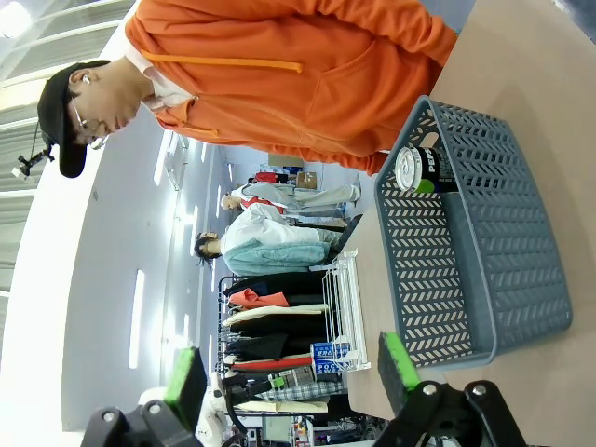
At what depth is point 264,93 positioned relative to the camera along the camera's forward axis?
1.966ft

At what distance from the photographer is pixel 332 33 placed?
540 millimetres

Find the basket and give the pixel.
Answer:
(503, 270)

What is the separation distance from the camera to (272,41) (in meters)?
0.526

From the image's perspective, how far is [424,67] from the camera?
0.600 m

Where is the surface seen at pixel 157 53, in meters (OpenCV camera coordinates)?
(-0.250, -0.334, 0.534)

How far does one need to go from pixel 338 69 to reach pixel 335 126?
0.120m

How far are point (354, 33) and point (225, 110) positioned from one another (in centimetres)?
29.7

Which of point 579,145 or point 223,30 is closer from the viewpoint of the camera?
point 579,145

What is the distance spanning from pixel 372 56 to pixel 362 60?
1.00 inches

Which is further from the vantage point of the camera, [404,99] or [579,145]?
[404,99]

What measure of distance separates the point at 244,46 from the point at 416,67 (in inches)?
13.48

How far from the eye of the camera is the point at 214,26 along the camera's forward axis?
0.505 metres

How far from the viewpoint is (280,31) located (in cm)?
52.1

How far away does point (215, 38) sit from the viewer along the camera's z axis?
0.521m

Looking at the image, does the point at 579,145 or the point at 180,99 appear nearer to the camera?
the point at 579,145

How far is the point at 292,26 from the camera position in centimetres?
52.8

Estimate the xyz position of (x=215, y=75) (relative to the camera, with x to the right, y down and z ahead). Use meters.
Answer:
(-0.144, -0.294, 0.575)
